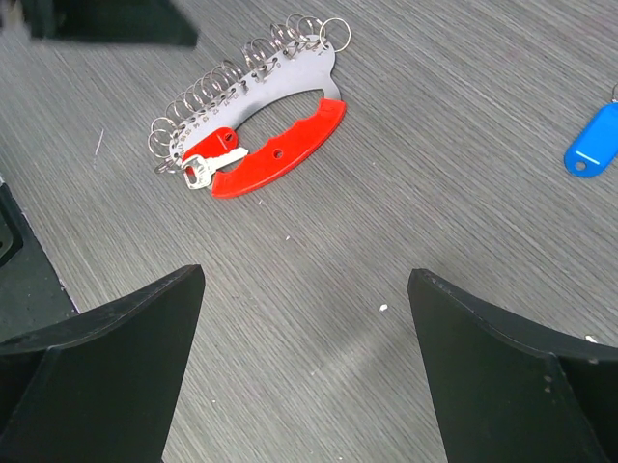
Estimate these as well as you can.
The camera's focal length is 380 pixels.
Find the depth of the blue-headed key at column 592, row 145.
0.218m.
Tell me how far into the scene the small silver key at column 224, row 161 sits, measured from the camera.
0.287m.
quick q: the grey table at column 386, row 251 farther from cam than the surface at column 56, row 252? (yes/no)
No.
how far the grey table at column 386, row 251 from the small silver key at column 224, row 161
0.139m.
Camera distance of the surface at column 327, row 413?
0.238m.
Please tell me the depth of the surface at column 323, row 207 as seen from the camera.
0.262m.
The surface at column 519, row 436 is how far from the camera?
0.072m.
distance from camera to the surface at column 500, row 60?
0.245m.
